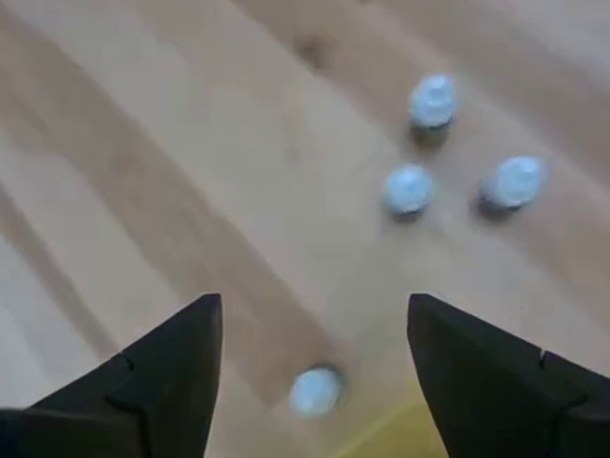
1. How far does the camera sit from the spot at column 388, row 447 (millimetres)? Digits only.
209
2. How much farther away does the spot at column 272, row 427 sit than the spot at column 199, row 319 (millimetres)? Digits only.
132
3. How far from the camera would you say the spot at column 269, row 354 is (millimetres)? Digits only.
226
